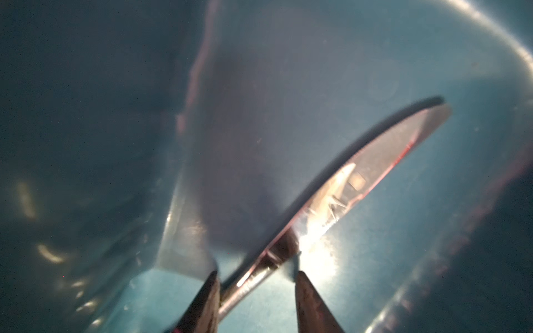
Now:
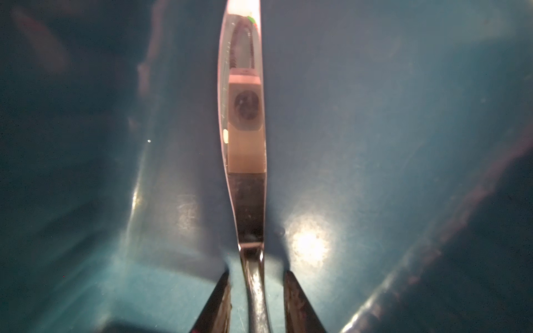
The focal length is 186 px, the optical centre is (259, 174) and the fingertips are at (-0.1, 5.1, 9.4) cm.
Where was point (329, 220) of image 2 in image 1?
[341, 239]
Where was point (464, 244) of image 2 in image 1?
[470, 258]
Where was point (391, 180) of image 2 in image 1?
[397, 201]
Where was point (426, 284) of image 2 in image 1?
[434, 297]
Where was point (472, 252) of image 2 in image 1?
[478, 266]
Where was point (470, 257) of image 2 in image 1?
[476, 270]
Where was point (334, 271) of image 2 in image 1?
[347, 286]
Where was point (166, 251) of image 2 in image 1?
[188, 260]
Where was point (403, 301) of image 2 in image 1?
[415, 314]
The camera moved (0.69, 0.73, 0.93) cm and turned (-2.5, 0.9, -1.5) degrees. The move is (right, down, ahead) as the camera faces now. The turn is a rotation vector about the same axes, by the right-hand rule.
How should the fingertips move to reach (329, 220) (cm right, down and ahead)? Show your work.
In image 1: (341, 239)
Lens distortion: small, but non-square pixels can throw off triangulation
Depth by eye ~ 8.6 cm
Right of the camera = (x - centre x) * depth / focal length = (329 - 259) * 8.6 / 186 = 3.2 cm
Down from the camera = (y - centre y) * depth / focal length = (220 - 174) * 8.6 / 186 = 2.1 cm
Offset = (right, down, depth) - fingertips = (3.2, 2.1, 8.6) - (-0.1, 5.1, 9.4) = (3.3, -3.0, -0.8) cm
Between the fingers? no
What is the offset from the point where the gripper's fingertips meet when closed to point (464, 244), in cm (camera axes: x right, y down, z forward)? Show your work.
In image 1: (470, 258)
Lens distortion: small
Without the rotation = (470, 258) rotated by (2.5, -0.9, 1.5) degrees = (458, 252)
Shift in y = 252 - 244 = 8 px, too small to triangulate
Depth by eye ~ 8.0 cm
Right of the camera ~ 8.8 cm
Down from the camera ~ 2.8 cm
Offset = (right, down, depth) - fingertips = (8.8, 2.8, 8.0) - (-0.1, 5.1, 9.4) = (8.9, -2.3, -1.4) cm
Between the fingers? no
